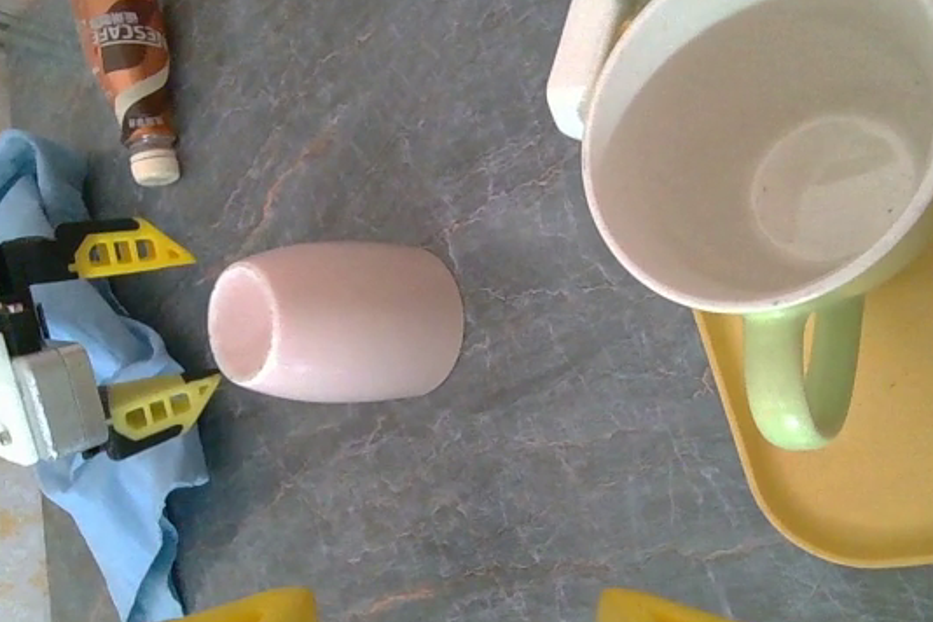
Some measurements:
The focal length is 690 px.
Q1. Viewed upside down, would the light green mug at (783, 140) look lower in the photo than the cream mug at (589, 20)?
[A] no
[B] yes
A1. [A]

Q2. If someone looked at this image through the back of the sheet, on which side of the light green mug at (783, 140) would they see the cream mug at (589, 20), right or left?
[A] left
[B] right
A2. [B]

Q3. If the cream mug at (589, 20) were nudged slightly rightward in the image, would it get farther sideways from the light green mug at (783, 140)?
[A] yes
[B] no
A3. [B]

